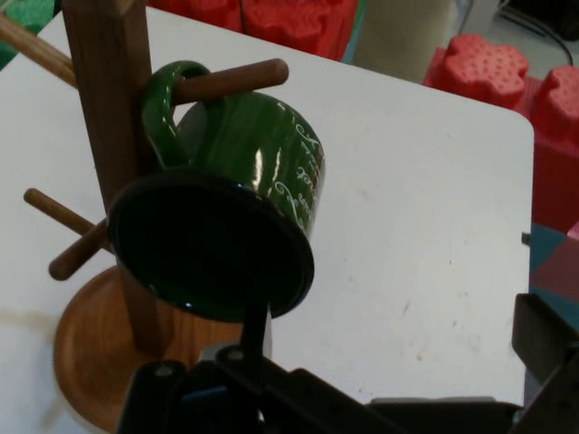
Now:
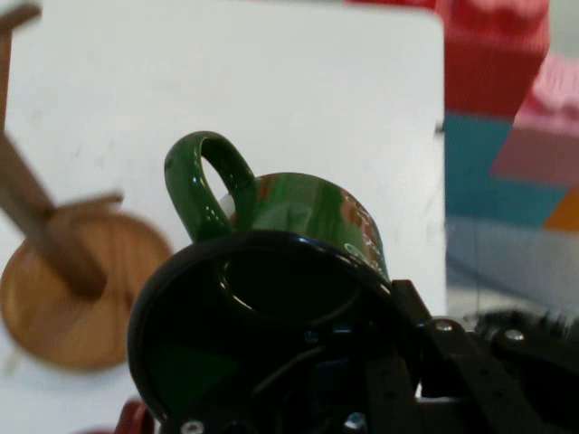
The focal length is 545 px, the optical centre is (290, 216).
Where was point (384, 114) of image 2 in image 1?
[469, 212]
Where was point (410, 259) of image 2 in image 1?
[490, 377]
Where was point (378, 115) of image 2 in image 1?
[464, 212]
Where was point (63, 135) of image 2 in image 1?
hidden
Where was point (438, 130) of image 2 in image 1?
[524, 240]
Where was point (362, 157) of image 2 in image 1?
[445, 254]
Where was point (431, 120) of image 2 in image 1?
[519, 224]
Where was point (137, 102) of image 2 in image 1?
hidden
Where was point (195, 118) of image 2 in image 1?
hidden
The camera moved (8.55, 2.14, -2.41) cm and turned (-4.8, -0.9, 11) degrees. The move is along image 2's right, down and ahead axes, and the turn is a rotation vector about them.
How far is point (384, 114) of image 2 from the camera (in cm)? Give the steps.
Same point in image 1: (469, 212)
Lens distortion: small
Without the rotation = (469, 212) rotated by (4.8, 0.9, -11) degrees = (471, 131)
Parallax in x = 471 - 384 = 87 px
Pixels from centre = 471 - 290 = 181 px
Depth = (focal length * move right - pixels from centre * move ahead) / parallax = (545 * 8.55 - 181 * (-2.41)) / 87 = (4659.75 - (-436.21)) / 87 = 5095.96 / 87 = 58.6 cm
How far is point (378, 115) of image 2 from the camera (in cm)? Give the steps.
Same point in image 1: (464, 212)
Lens distortion: small
Without the rotation = (464, 212) rotated by (4.8, 0.9, -11) degrees = (466, 132)
Parallax in x = 466 - 378 = 88 px
Pixels from centre = 466 - 290 = 176 px
Depth = (focal length * move right - pixels from centre * move ahead) / parallax = (545 * 8.55 - 176 * (-2.41)) / 88 = (4659.75 - (-424.16)) / 88 = 5083.91 / 88 = 57.8 cm
